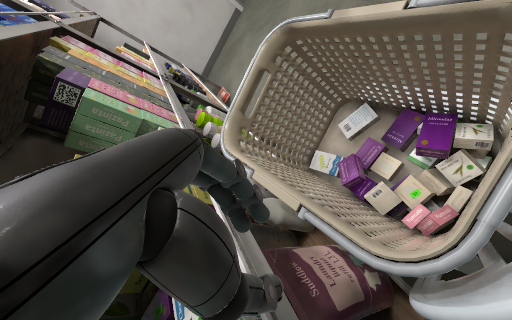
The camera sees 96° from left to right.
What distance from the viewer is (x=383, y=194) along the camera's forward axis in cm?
53.8

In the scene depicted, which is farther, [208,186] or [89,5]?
[89,5]

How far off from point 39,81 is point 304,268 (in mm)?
707

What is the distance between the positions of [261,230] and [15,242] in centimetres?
62.0

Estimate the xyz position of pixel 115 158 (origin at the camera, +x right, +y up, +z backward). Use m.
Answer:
(-0.049, 0.001, -0.081)

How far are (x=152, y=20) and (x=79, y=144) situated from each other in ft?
9.12

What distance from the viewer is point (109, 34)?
254.2 centimetres

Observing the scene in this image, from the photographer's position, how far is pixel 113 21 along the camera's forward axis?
8.210ft

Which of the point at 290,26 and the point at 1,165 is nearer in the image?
the point at 290,26

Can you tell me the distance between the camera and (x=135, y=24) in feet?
8.51

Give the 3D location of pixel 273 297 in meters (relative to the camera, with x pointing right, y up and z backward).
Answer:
(0.011, -0.085, -0.143)

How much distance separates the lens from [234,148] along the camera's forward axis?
59.7 centimetres

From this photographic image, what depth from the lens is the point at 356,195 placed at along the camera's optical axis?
23.64 inches

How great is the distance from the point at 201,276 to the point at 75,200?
51 mm

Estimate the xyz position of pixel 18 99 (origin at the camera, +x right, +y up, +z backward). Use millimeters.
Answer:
(-777, 198, -761)

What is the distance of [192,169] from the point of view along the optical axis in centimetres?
11.7

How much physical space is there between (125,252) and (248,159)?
489 millimetres

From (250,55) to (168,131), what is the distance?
8.273 ft

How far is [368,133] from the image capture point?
682mm

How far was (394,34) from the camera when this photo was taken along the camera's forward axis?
394 millimetres

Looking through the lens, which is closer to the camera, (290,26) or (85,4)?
(290,26)

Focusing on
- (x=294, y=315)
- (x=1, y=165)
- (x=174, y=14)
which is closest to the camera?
(x=294, y=315)

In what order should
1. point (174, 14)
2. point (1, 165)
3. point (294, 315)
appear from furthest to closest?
point (174, 14)
point (1, 165)
point (294, 315)
